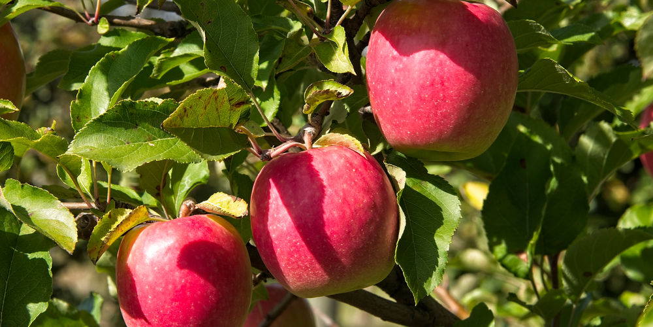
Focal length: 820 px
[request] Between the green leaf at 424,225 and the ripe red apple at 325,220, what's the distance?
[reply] Around 5.8 cm
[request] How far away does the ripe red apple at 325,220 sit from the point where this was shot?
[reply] Around 39.8 cm
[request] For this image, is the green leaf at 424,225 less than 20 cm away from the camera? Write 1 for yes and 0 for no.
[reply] 0
